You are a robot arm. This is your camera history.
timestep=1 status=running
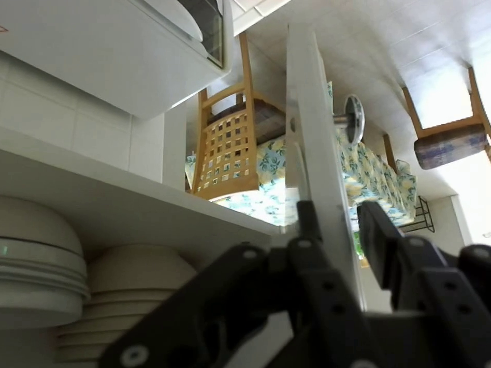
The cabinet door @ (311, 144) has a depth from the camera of 0.18 m.
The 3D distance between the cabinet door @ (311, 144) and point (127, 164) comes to 0.62 m.
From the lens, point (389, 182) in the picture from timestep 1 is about 2.53 m away.
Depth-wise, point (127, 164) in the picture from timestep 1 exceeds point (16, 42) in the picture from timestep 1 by 0.18 m.
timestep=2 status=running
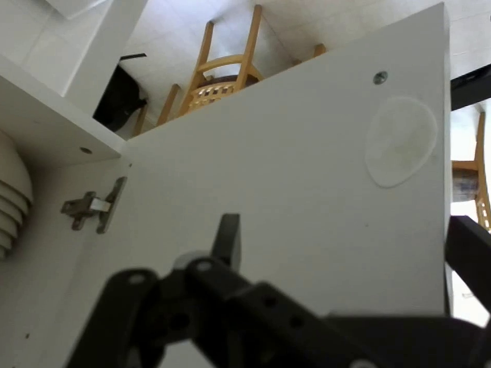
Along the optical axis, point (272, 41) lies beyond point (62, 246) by 1.67 m.
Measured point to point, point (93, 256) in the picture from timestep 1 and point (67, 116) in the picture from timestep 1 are 0.27 m apart.
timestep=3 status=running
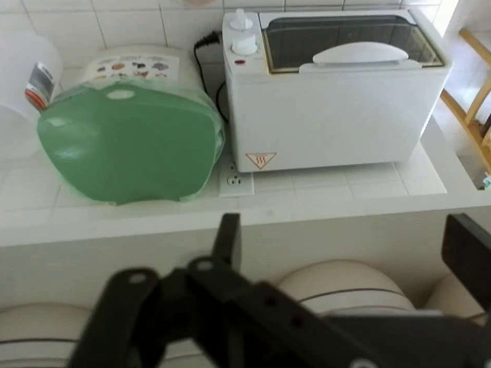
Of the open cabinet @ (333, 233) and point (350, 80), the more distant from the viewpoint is point (350, 80).
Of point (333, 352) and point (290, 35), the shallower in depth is point (333, 352).
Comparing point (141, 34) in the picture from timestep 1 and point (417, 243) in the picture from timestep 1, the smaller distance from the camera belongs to point (417, 243) in the picture from timestep 1.
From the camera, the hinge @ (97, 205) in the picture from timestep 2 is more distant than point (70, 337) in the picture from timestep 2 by 0.07 m.
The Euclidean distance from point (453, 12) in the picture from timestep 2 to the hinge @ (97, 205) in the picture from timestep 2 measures 1.88 m.
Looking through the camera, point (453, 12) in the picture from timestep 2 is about 1.70 m away.
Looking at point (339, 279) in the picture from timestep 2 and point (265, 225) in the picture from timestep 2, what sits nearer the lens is point (339, 279) in the picture from timestep 2.
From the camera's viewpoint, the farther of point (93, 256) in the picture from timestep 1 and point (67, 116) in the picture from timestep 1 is point (67, 116) in the picture from timestep 1.
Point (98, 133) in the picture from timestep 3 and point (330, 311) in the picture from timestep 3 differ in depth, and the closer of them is point (330, 311) in the picture from timestep 3.
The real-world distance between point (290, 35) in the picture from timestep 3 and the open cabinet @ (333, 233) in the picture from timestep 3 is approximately 0.39 m.
